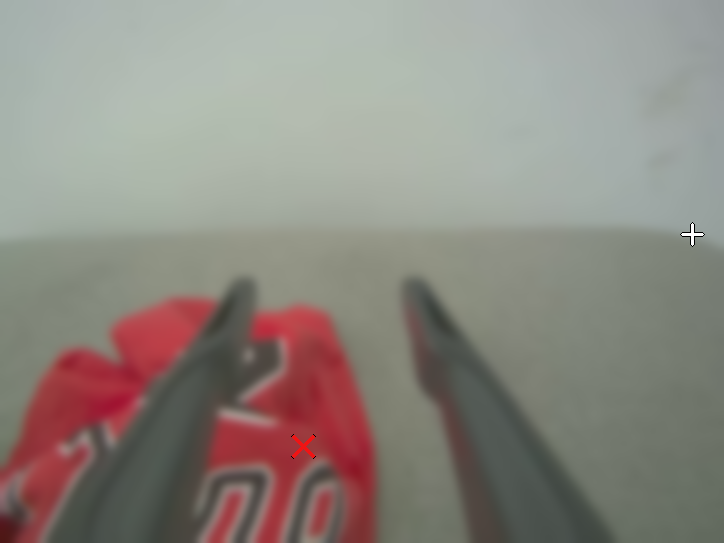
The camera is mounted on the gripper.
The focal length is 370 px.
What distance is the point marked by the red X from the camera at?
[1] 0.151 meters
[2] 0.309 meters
[1] 0.151 meters
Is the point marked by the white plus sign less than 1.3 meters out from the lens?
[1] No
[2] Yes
[2] Yes
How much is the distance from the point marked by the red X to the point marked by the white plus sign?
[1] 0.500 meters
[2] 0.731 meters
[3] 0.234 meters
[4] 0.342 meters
[2] 0.731 meters
